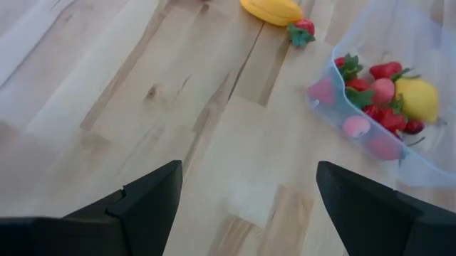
To open up space between the gripper and the small yellow banana @ (x=279, y=11), which way should the gripper move sideways?
left
Imagine sliding the small yellow banana @ (x=279, y=11) to where the pink berry @ (x=357, y=124) is: how far left/right, up/down and forward/back does it go, by the camera's axes?
right 73 mm, down 153 mm and back 57 mm
